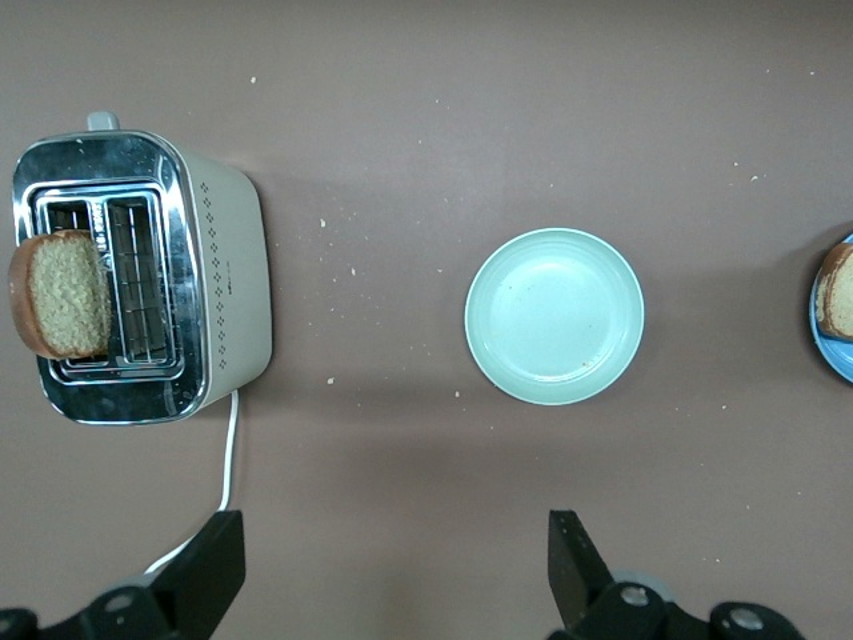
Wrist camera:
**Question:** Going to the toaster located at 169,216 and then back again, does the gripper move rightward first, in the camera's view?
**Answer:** no

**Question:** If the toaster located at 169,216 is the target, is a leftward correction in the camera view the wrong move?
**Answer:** no

